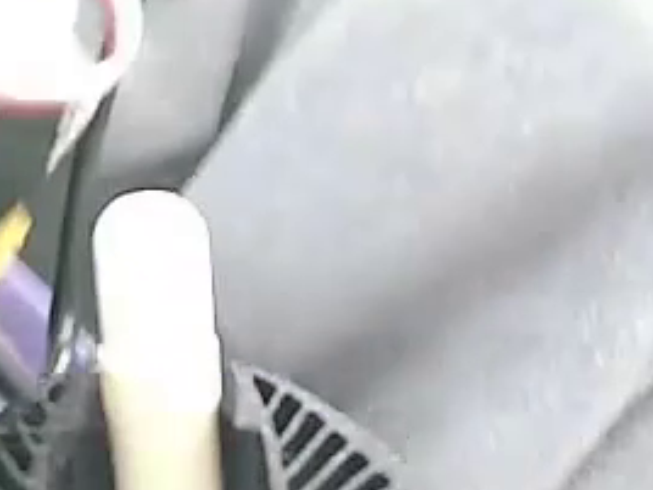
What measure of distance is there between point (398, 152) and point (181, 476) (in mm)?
491

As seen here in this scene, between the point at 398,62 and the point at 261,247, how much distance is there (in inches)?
5.22

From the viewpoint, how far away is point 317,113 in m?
0.630

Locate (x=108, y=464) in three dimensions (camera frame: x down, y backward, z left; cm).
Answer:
(2.6, -12.7, 2.6)

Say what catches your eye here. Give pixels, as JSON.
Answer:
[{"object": "purple pouch", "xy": [28, 325]}]

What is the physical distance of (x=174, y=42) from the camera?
66.7cm

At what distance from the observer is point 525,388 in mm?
591

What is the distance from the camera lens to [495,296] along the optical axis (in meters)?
0.592

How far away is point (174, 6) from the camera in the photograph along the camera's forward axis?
2.177 ft

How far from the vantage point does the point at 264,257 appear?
0.642 meters

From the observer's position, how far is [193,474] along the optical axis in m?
0.127

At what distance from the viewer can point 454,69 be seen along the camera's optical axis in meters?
0.598

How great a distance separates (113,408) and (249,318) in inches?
20.73

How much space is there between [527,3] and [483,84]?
0.155ft

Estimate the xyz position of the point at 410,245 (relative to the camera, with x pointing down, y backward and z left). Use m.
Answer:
(0.000, -0.598, -0.045)

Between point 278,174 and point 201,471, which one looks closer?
point 201,471
